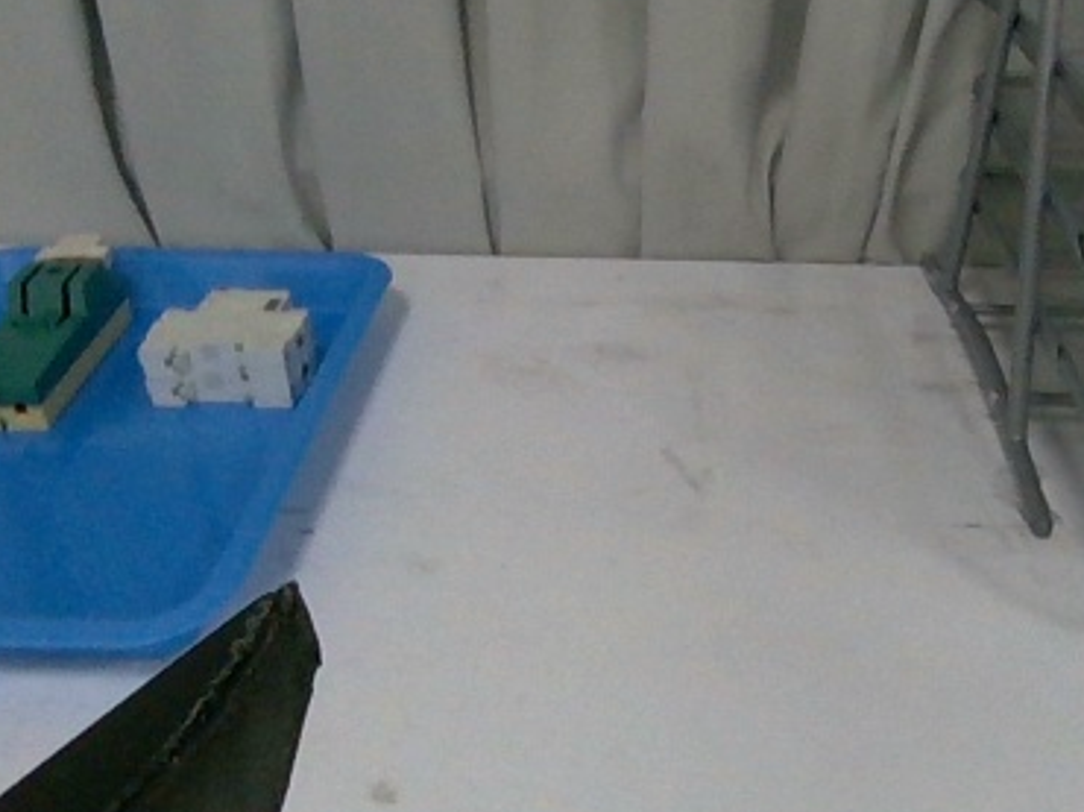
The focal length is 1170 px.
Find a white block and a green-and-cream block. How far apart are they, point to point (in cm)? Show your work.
White block: at (229, 353), depth ≈ 58.8 cm
Green-and-cream block: at (39, 341), depth ≈ 60.0 cm
Gap across the image ≈ 10.4 cm
Depth gap = 60.0 - 58.8 = 1.2 cm
Distance = √(gap across the image² + depth gap²) = √(10.4² + 1.2²) = 10.5 cm
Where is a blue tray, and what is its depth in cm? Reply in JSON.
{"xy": [21, 488], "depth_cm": 54.6}
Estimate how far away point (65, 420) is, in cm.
59.3
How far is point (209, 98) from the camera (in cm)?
69.7
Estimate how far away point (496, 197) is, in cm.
74.4
